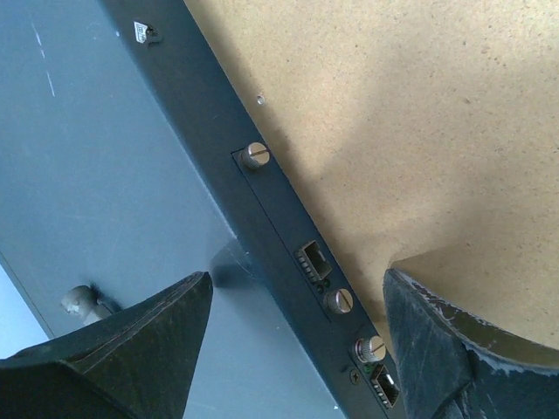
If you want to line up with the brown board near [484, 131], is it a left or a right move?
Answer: right
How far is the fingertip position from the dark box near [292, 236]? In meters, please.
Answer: 0.017
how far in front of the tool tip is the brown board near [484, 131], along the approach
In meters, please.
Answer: 0.018
